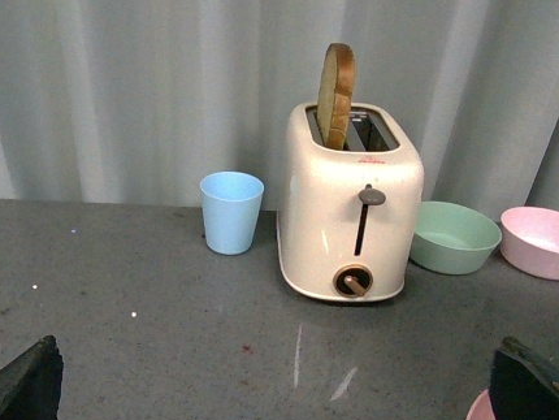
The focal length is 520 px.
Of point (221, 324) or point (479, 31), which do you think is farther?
point (479, 31)

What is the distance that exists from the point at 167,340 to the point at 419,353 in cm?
24.5

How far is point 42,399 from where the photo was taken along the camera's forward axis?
0.084 metres

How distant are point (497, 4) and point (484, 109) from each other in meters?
0.129

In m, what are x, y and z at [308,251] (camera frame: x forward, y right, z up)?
(0.532, 0.029, -0.043)

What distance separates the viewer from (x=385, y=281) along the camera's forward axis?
546 mm

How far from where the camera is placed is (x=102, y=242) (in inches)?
25.22

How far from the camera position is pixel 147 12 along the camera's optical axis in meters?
0.639

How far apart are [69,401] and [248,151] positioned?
0.430 metres

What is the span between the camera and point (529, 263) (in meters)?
0.643

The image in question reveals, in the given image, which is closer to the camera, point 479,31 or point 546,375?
point 546,375

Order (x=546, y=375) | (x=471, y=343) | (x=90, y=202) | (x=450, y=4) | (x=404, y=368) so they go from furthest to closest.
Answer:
(x=90, y=202)
(x=450, y=4)
(x=471, y=343)
(x=404, y=368)
(x=546, y=375)

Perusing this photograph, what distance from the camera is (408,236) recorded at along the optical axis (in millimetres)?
532

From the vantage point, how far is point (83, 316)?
20.04 inches

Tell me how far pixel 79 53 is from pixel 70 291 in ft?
0.958

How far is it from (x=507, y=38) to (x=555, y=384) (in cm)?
67.3

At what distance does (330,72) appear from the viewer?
56.1cm

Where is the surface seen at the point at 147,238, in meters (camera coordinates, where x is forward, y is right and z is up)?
(0.656, -0.170, -0.037)

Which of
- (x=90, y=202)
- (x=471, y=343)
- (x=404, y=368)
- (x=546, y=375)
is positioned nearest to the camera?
(x=546, y=375)

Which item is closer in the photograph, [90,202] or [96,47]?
[96,47]

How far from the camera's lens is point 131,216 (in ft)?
2.318

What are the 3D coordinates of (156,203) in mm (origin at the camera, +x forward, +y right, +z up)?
(758, -182, 10)

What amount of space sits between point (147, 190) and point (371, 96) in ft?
1.104
